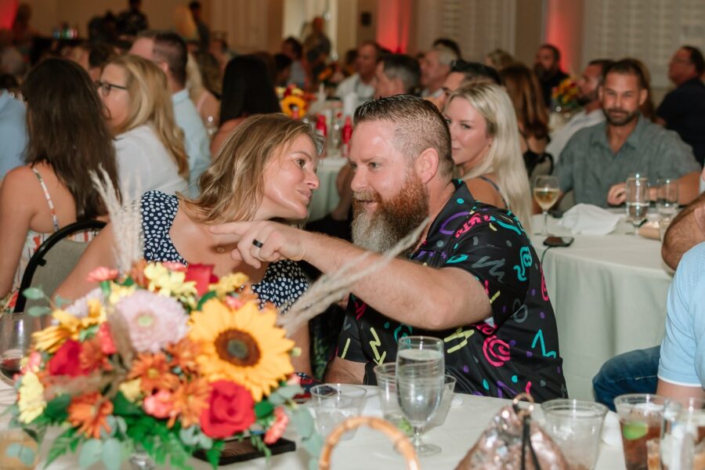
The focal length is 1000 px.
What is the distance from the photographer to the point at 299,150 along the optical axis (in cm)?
259

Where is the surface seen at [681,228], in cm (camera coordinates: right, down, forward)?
(98, -2, 299)

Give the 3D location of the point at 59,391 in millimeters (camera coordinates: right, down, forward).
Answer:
(-367, 196, 1256)

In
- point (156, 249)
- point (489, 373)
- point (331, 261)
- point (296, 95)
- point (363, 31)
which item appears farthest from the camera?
point (363, 31)

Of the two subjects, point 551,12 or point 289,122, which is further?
point 551,12

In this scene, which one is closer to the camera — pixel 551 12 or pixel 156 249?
pixel 156 249

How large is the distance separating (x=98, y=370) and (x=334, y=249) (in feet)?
2.30

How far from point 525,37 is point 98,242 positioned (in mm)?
10296

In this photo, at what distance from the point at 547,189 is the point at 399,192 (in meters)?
1.82

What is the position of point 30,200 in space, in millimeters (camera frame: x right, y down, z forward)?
(-1095, -118, 3404)

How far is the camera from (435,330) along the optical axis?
2.03 m

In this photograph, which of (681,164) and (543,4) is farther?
(543,4)

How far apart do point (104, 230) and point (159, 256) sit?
0.16m

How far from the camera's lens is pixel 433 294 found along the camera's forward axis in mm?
1918

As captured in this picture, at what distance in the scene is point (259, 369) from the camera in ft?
4.24

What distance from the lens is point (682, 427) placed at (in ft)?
4.41

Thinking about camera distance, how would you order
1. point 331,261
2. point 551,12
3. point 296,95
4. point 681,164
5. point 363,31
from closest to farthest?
point 331,261
point 681,164
point 296,95
point 551,12
point 363,31

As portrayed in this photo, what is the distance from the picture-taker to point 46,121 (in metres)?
3.47

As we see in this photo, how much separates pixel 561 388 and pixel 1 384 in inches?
49.3

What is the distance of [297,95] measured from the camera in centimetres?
731

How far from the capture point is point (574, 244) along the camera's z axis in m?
3.79

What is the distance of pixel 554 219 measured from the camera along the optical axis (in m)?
4.36

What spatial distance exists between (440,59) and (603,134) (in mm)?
3487
